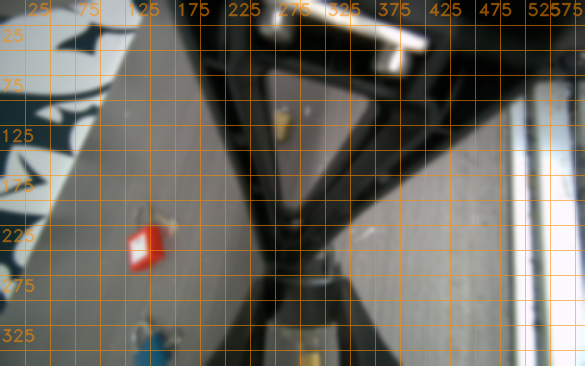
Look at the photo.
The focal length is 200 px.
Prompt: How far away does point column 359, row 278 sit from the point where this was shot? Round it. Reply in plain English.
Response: The camera sees point column 359, row 278 at a depth of 20 centimeters.

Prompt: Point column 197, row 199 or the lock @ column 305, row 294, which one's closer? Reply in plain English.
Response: Comparing how far the lock @ column 305, row 294 and point column 197, row 199 are from the camera, the nearer is the lock @ column 305, row 294.

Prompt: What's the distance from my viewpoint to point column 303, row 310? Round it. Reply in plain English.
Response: The camera sees point column 303, row 310 at a depth of 8 centimeters.

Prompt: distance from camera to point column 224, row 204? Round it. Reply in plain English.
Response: Measured from the camera, point column 224, row 204 is 28 centimeters away.

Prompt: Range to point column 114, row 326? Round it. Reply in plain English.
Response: In this image, the depth of point column 114, row 326 is roughly 28 centimeters.

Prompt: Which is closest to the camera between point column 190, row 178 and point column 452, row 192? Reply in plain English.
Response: Out of point column 190, row 178 and point column 452, row 192, closest to the camera is point column 452, row 192.

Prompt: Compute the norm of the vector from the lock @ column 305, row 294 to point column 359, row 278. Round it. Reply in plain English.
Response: The Euclidean distance from the lock @ column 305, row 294 to point column 359, row 278 measures 15 centimeters.

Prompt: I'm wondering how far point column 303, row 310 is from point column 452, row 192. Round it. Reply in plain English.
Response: The estimated distance from point column 303, row 310 to point column 452, row 192 is 19 centimeters.

